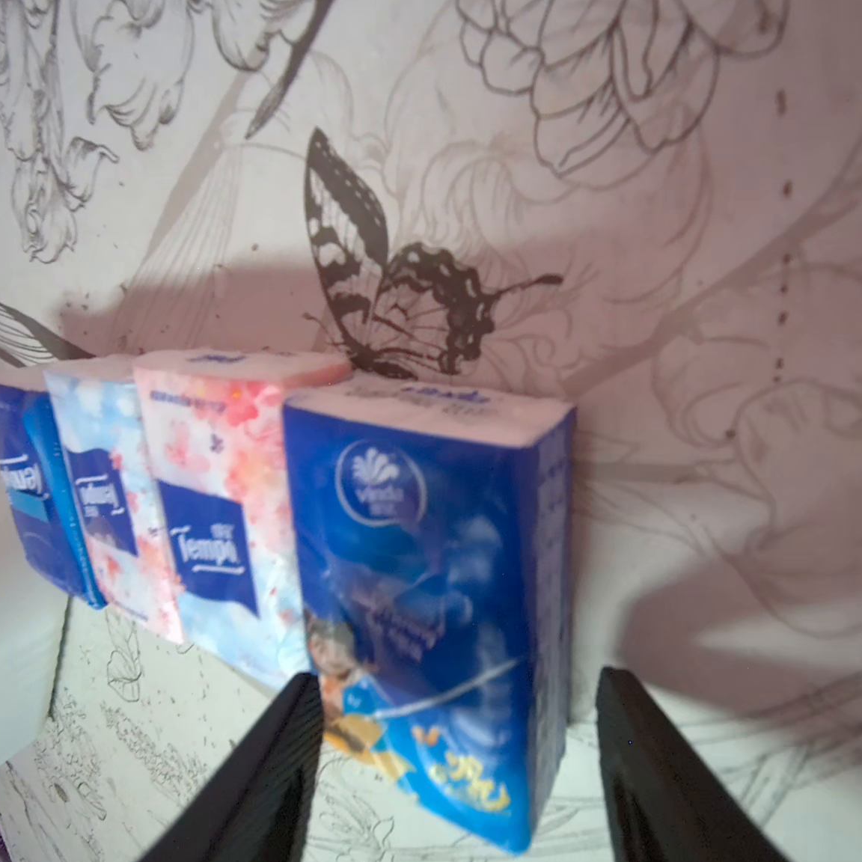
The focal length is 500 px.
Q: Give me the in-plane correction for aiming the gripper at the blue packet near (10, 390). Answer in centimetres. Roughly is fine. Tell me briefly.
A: Correction is 15 cm left and 2 cm up.
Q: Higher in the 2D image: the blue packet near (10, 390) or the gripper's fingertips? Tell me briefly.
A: In the 2D image, the blue packet near (10, 390) appears higher than the gripper's fingertips.
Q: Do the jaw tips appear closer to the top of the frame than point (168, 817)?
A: Yes.
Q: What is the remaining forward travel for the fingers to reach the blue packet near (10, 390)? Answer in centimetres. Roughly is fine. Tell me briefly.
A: 9 cm more.
